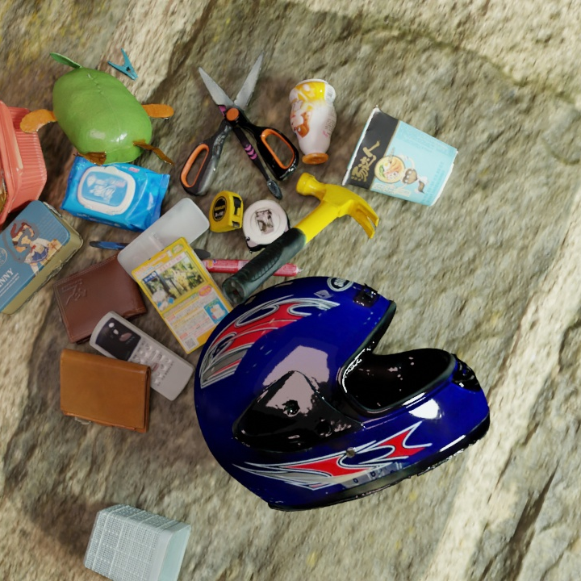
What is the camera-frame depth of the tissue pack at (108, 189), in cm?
107.4
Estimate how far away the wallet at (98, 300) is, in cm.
107.4
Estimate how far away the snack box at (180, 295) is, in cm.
102.0
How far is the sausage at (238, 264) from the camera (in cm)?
102.7
